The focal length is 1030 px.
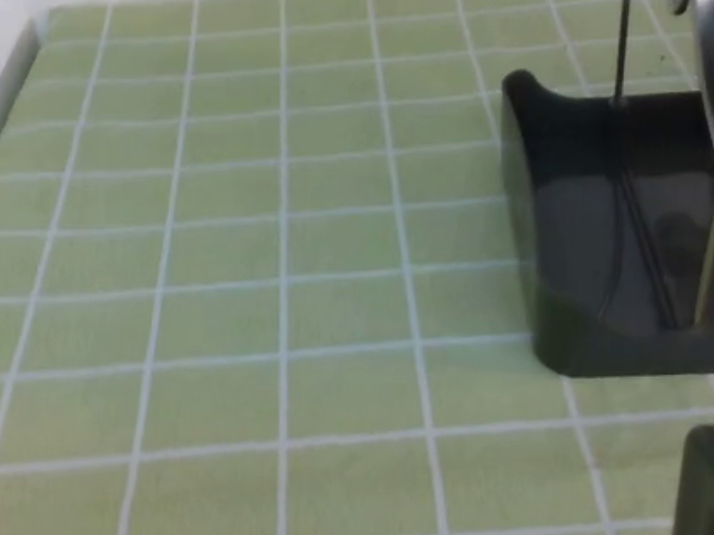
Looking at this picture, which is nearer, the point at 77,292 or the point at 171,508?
the point at 171,508

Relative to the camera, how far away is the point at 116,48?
0.529 m

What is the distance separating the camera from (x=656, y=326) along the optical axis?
0.362 metres

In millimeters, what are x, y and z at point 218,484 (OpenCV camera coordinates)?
(-42, 66, 316)

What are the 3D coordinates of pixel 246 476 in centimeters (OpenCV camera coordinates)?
(-3.4, 6.4, 31.8)

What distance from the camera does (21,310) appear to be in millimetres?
380

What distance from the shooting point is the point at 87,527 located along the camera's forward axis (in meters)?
0.307

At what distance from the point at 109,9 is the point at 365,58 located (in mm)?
154

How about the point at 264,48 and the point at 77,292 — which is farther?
the point at 264,48

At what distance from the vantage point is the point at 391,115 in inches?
18.48

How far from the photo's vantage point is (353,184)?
0.430 metres

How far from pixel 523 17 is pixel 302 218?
0.193m

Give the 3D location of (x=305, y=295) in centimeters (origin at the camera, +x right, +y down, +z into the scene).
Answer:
(-1.9, 1.0, 37.9)

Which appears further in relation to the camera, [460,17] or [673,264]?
[460,17]

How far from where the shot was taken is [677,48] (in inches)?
19.67

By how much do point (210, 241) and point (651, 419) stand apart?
180 millimetres

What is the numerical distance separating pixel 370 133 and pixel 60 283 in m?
0.151

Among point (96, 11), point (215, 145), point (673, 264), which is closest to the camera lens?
point (673, 264)

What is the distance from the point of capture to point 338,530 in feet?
0.991

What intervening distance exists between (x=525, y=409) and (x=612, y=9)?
0.280 metres

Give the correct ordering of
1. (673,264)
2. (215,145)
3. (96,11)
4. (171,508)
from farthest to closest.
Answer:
(96,11) > (215,145) > (673,264) > (171,508)

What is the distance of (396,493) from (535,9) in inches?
12.38

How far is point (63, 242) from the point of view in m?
0.410
